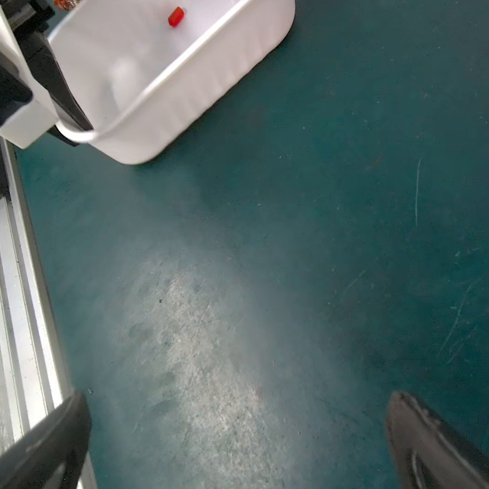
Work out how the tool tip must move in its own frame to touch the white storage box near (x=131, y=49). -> 12.1 cm left, 11.0 cm up and 35.5 cm forward in the gripper frame.
